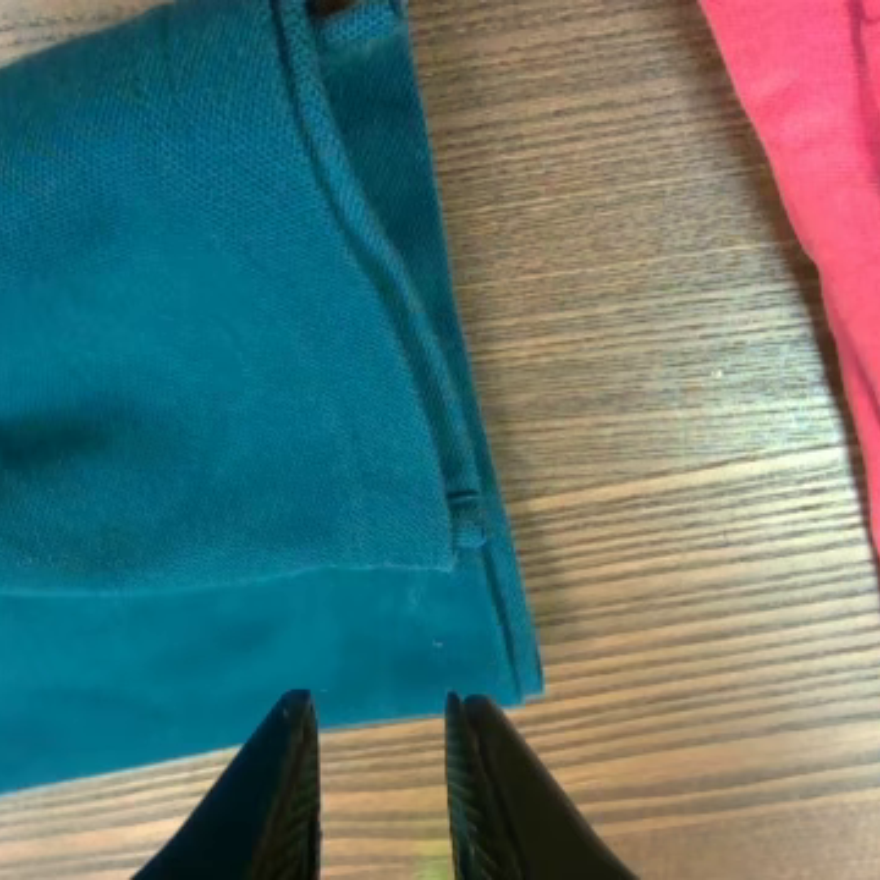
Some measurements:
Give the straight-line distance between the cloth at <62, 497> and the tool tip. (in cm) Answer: About 11.0 cm.
